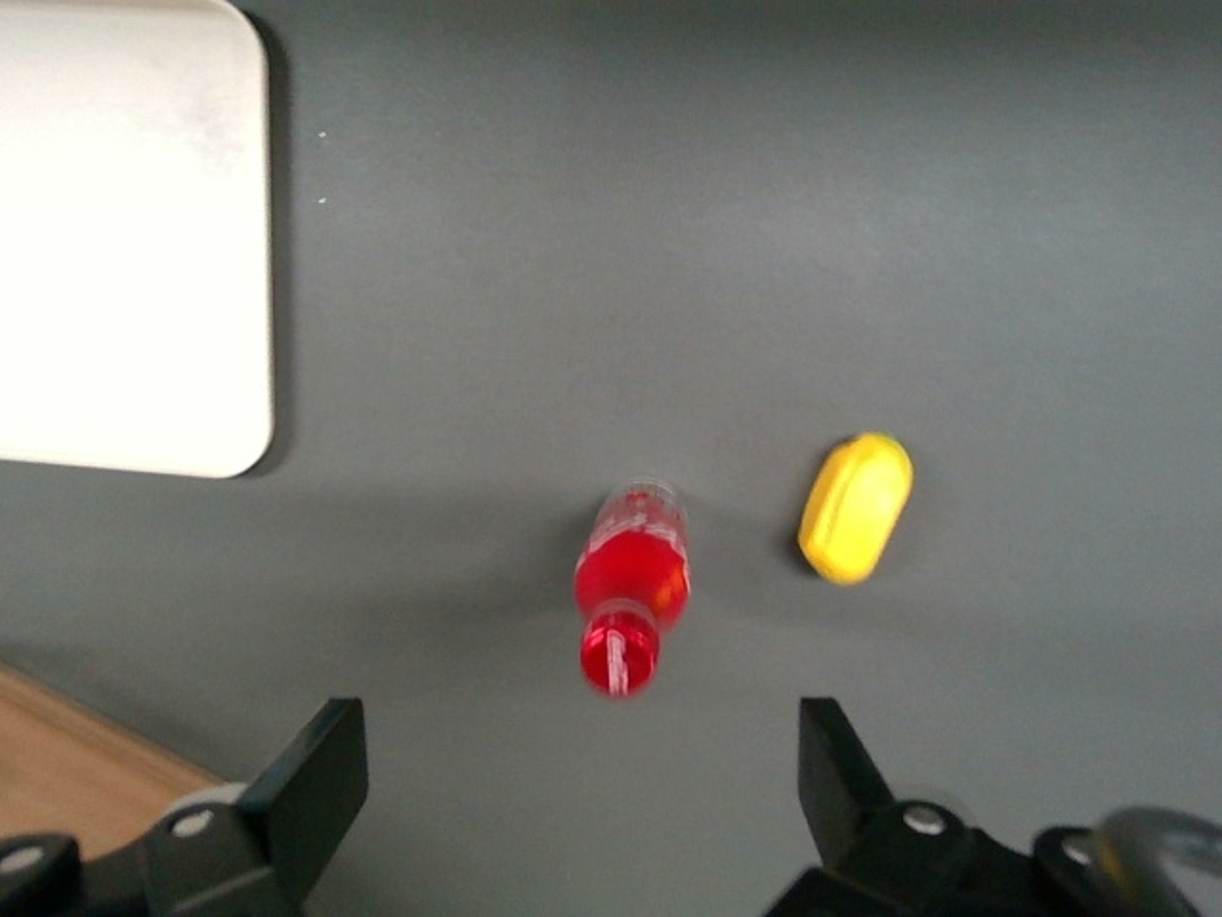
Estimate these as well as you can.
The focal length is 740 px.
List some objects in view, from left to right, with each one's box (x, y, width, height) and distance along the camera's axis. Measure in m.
white tray: [0, 0, 273, 478], 0.433 m
brown wooden board: [0, 669, 218, 189], 0.446 m
red bottle: [575, 480, 114, 217], 0.291 m
yellow plastic capsule: [798, 432, 115, 153], 0.376 m

